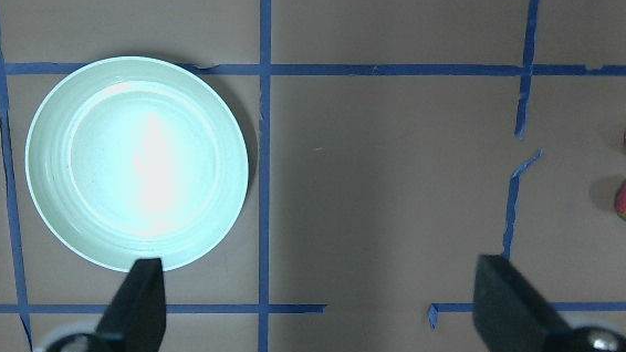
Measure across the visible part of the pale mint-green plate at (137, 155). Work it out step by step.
Actual size ≈ 19.4 cm
Edge pixels: (25, 163), (247, 163)
Size in pixels = 247 - 25 = 222 px
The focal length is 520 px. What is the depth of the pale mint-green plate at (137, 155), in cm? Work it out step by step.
Depth = focal length * actual size / size in pixels = 520 * 19.4 / 222 = 45.4 cm
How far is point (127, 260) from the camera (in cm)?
47.8
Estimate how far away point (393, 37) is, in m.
0.459
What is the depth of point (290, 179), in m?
0.484
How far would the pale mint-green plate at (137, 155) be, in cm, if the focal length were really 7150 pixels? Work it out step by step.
Depth = focal length * actual size / size in pixels = 7150 * 19.4 / 222 = 624.8 cm
